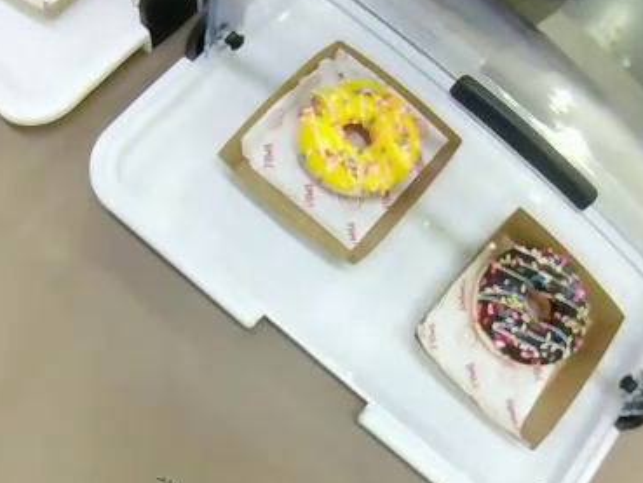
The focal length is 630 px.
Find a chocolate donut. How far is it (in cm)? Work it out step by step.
Position in the image: (530, 297)
Opposite edges: (532, 248), (532, 363)
Span in pixels = 363 - 248 = 115 px
Actual span ≈ 8.8 cm
Depth = focal length * actual span / span in pixels = 630 * 8.8 / 115 = 48.2 cm
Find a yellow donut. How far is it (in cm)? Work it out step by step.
Position in the image: (361, 112)
Opposite edges: (298, 138), (417, 138)
Span in pixels = 417 - 298 = 119 px
Actual span ≈ 9.0 cm
Depth = focal length * actual span / span in pixels = 630 * 9.0 / 119 = 47.6 cm
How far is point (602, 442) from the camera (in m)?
0.47
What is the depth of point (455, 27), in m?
0.30
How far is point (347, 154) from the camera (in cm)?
44.6
